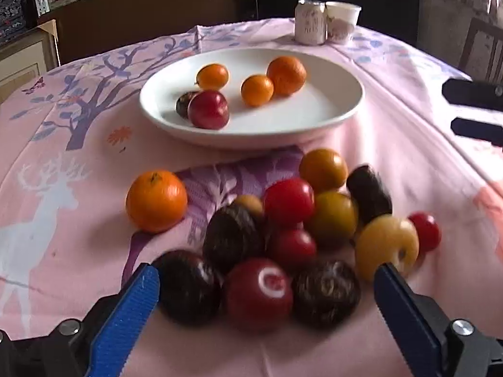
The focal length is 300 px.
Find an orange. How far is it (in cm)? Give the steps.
Location: (156, 200)
Opposite edges: (142, 173), (170, 229)
Span in pixels = √((170 − 142)² + (229 − 173)²) = 63 px
Real span ≈ 4.4 cm
Depth = focal length × real span / span in pixels = 300 × 4.4 / 63 = 21.0 cm
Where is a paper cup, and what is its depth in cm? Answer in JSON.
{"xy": [342, 22], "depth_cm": 51.4}
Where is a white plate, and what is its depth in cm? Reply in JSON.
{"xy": [337, 105], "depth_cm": 32.9}
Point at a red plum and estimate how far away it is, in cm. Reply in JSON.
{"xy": [208, 108], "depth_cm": 26.5}
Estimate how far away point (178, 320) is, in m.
0.150
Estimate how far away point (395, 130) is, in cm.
30.9
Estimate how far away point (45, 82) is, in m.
0.471
